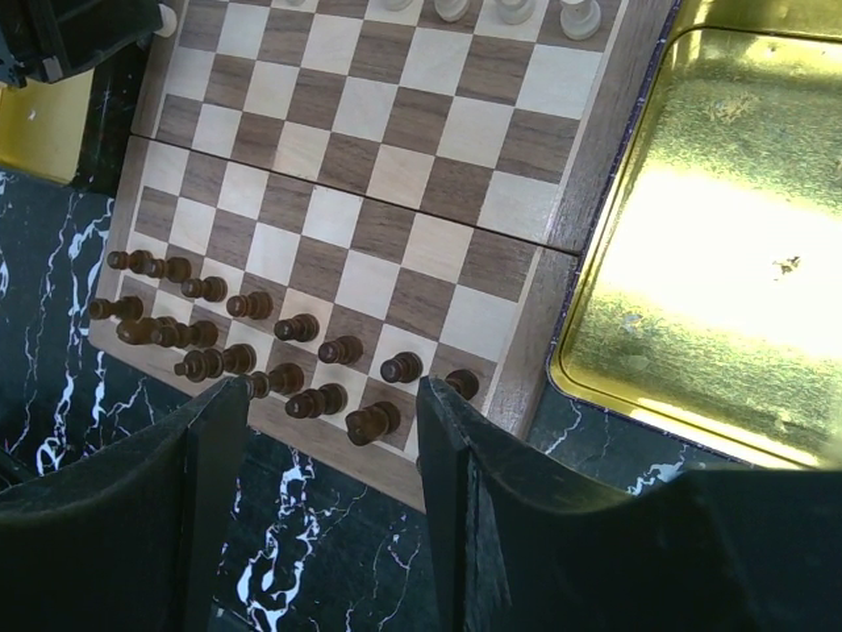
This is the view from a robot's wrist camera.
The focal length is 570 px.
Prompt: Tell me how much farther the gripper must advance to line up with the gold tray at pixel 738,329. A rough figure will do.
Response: 7 centimeters ahead.

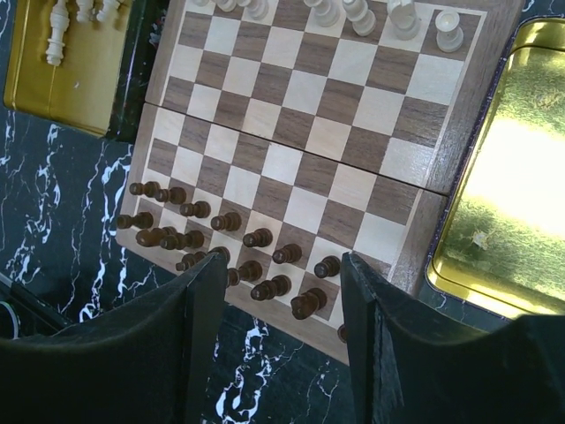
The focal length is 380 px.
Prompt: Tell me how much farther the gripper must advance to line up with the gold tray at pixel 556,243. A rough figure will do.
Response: 6 centimeters ahead.

